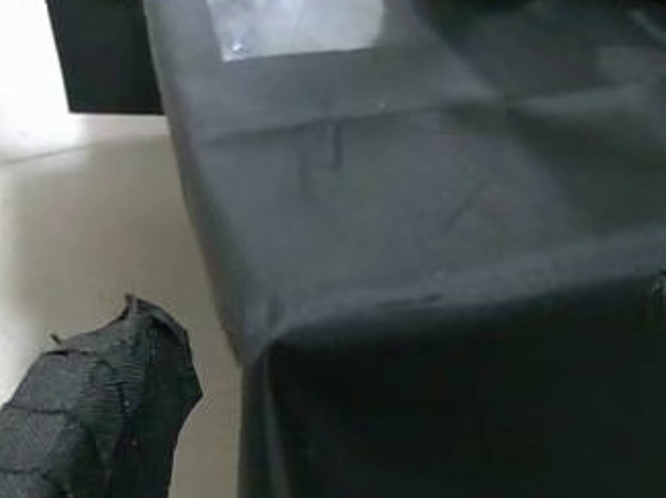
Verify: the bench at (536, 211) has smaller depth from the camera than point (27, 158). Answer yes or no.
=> yes
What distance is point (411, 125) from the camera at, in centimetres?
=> I'd say 21.7 centimetres.
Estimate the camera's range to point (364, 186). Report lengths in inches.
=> It's 7.8 inches away.
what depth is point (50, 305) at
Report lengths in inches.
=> It's 37.5 inches away.
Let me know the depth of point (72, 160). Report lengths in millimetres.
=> About 1118 millimetres.
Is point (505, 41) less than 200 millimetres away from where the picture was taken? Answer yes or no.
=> no
